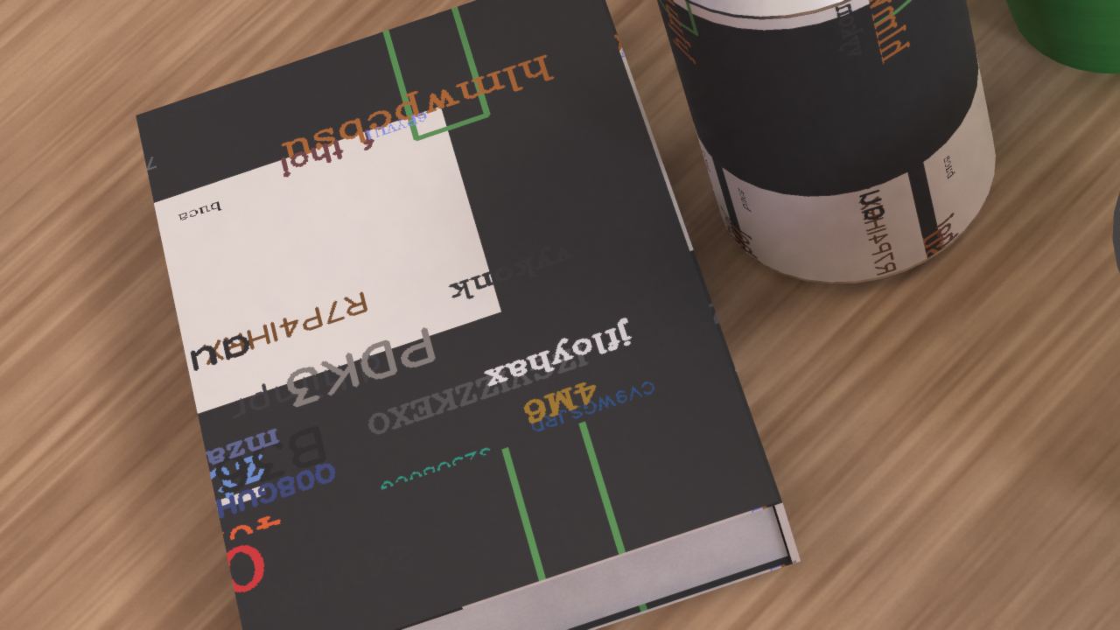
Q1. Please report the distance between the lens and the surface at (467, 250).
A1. 85.4 centimeters.

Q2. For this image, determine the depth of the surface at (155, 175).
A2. 89.7 centimeters.

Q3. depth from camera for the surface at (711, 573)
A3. 80.2 centimeters.

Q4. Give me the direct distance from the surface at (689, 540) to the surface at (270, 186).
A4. 16.9 centimeters.

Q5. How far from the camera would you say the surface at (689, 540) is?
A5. 79.0 centimeters.

